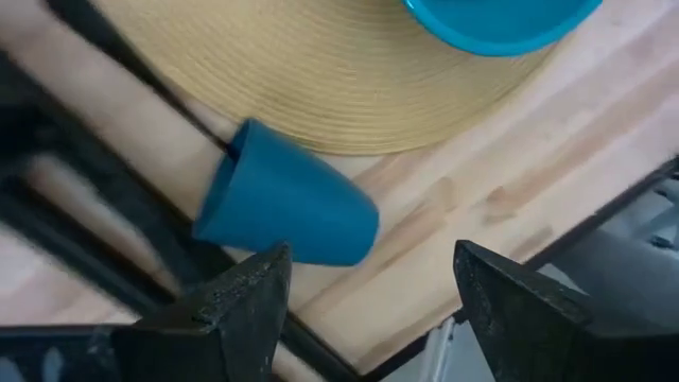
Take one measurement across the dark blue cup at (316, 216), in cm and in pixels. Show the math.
Physical size ≈ 11.3 cm
Edges: (216, 174), (372, 240)
Apparent size = √((372 - 216)² + (240 - 174)²) = 169 px
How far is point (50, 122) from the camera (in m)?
0.190
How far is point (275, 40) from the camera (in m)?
0.216
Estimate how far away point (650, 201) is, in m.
0.344
